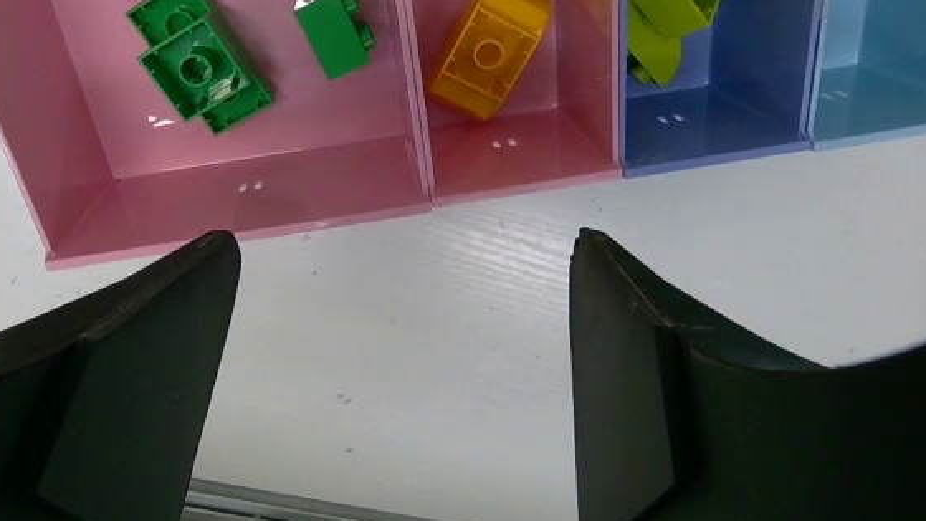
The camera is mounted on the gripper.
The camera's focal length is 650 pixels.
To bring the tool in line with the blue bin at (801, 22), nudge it right.
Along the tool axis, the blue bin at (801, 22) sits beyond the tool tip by 115 mm.
